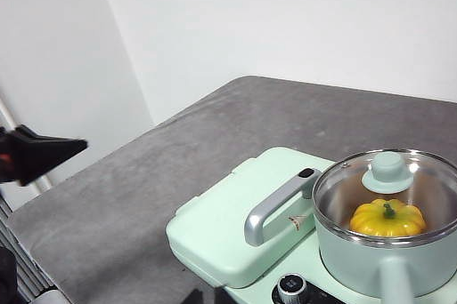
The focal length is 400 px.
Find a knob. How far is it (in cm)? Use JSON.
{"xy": [291, 286], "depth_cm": 46.0}
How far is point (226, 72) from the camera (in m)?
1.29
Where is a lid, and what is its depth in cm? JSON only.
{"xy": [416, 178], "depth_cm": 45.8}
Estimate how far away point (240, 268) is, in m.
0.49
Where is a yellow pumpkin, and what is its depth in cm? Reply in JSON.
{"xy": [380, 218], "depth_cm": 46.1}
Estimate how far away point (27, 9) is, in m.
1.38
